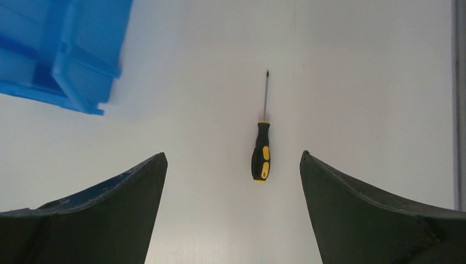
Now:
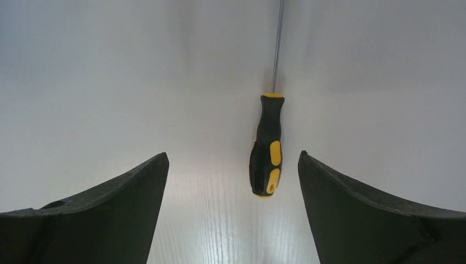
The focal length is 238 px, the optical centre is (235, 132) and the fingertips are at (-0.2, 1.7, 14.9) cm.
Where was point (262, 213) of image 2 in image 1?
[258, 193]
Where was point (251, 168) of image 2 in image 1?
[253, 163]
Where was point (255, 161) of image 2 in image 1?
[254, 159]
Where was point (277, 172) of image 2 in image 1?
[267, 164]
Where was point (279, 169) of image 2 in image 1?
[268, 162]
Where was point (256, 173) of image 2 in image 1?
[255, 166]
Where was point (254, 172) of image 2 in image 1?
[254, 165]
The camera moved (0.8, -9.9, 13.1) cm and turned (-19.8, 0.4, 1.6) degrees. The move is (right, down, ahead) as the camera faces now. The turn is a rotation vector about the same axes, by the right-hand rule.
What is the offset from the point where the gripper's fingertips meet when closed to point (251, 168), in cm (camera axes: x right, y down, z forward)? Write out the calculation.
Same point in image 1: (253, 163)
Lens distortion: small
Corrected for the turn = (253, 163) rotated by (19.8, -0.4, -1.6) degrees = (251, 79)
Shift in y = 79 - 168 = -89 px
Pixels from centre = 79 - 132 = -53 px
Depth = (focal length * move down - pixels from centre * move ahead) / shift = (238 * (-9.9) - (-53) * 13.1) / (-89) = (-2356.2 - (-694.3)) / (-89) = -1661.9 / (-89) = 18.7 cm
Right of the camera = (x - centre x) * depth / focal length = (251 - 235) * 18.7 / 238 = 1.3 cm
Down from the camera = (y - centre y) * depth / focal length = (168 - 132) * 18.7 / 238 = 2.8 cm
From the fingertips = (right, down, depth) - fingertips = (1.3, 2.8, 18.7) - (-0.2, 1.7, 14.9) = (1.5, 1.1, 3.8) cm
Between the fingers? no
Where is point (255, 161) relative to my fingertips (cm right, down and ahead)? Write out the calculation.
Same point in image 1: (254, 159)
Lens distortion: small
Corrected for the turn = (254, 159) rotated by (19.8, -0.4, -1.6) degrees = (252, 75)
Shift in y = 75 - 161 = -86 px
Pixels from centre = 75 - 132 = -57 px
Depth = (focal length * move down - pixels from centre * move ahead) / shift = (238 * (-9.9) - (-57) * 13.1) / (-86) = (-2356.2 - (-746.7)) / (-86) = -1609.5 / (-86) = 18.7 cm
Right of the camera = (x - centre x) * depth / focal length = (255 - 235) * 18.7 / 238 = 1.6 cm
Down from the camera = (y - centre y) * depth / focal length = (161 - 132) * 18.7 / 238 = 2.3 cm
From the fingertips = (right, down, depth) - fingertips = (1.6, 2.3, 18.7) - (-0.2, 1.7, 14.9) = (1.8, 0.6, 3.8) cm
Between the fingers? no
